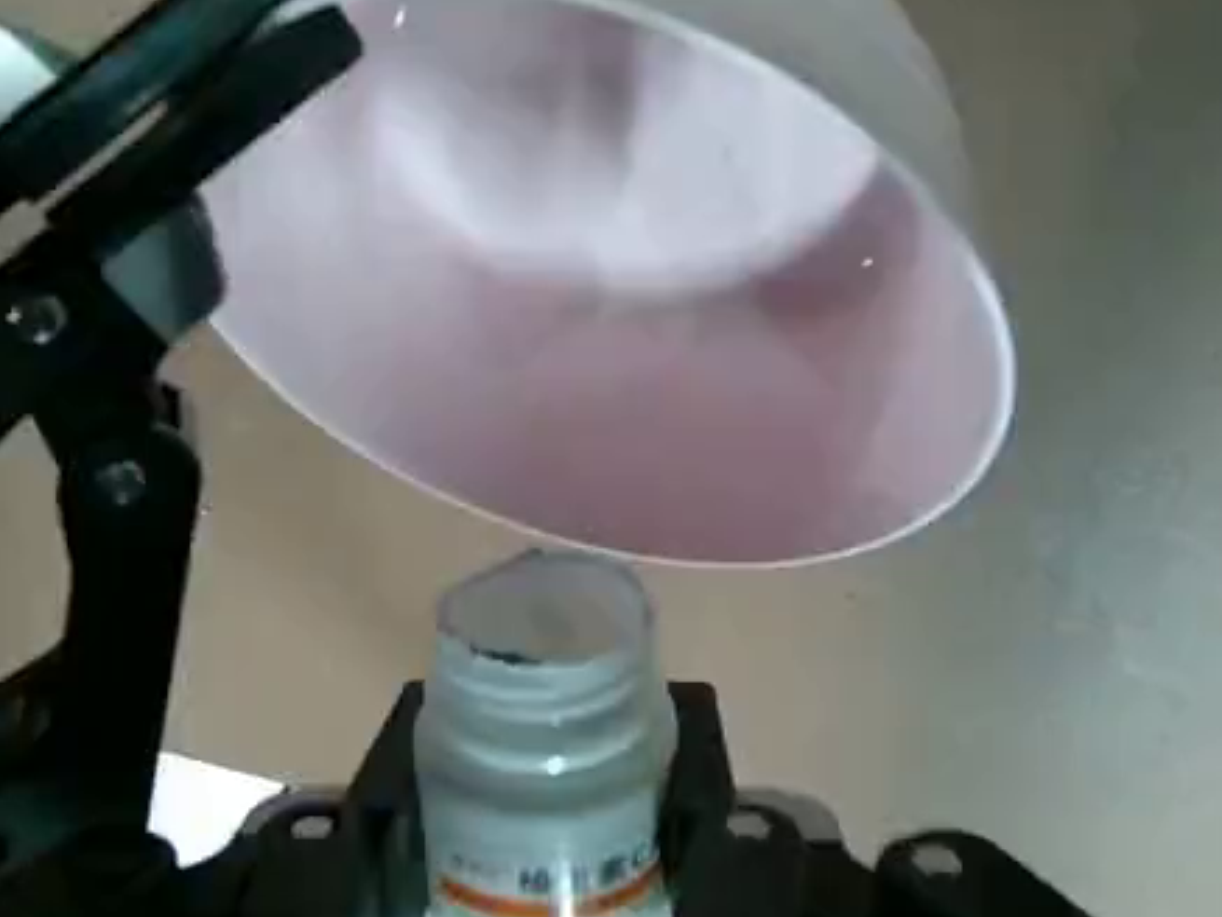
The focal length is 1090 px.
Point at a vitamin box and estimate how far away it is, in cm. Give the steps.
Position in the image: (538, 803)
Edges: (418, 793), (664, 793)
Size in pixels = 664 - 418 = 246 px
Actual size ~ 2.8 cm
Depth = focal length * actual size / size in pixels = 1090 * 2.8 / 246 = 12.4 cm
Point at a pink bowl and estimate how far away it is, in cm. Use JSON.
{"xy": [644, 342], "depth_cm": 20.4}
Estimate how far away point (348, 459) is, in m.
0.458
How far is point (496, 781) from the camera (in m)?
0.121
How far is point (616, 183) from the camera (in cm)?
19.3
